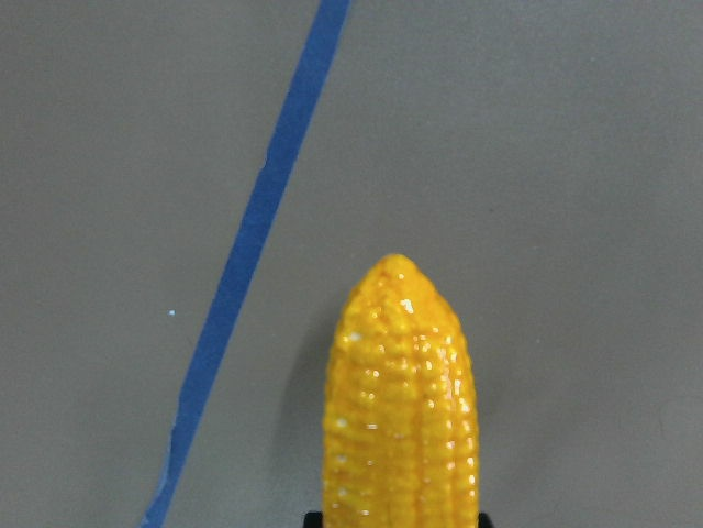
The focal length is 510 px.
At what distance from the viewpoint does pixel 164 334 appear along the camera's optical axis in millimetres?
178

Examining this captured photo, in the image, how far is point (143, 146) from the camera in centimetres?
16.8

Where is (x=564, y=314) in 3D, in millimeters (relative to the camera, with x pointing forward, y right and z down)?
(173, 72, 18)

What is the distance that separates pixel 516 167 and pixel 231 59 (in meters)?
0.099

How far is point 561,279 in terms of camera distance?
0.561 ft

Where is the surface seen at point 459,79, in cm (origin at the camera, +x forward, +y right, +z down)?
(16.2, 3.4, -5.8)

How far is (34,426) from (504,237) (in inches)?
7.14

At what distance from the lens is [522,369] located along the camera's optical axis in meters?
0.176

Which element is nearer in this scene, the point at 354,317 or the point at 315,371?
the point at 354,317

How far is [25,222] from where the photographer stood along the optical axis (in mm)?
173

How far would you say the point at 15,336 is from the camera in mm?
180

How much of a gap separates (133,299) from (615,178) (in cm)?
16.7

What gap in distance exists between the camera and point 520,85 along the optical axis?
16.1 cm

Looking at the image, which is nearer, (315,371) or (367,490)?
(367,490)

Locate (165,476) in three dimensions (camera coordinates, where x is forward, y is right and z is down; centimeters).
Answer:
(18.6, -6.9, 7.9)

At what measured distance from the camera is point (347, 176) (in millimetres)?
167

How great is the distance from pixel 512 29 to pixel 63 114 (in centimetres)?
14.8

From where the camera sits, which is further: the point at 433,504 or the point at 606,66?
the point at 606,66

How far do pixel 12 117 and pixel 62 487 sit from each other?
134 mm

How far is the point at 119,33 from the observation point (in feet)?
0.532

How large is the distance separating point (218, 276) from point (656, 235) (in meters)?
0.148
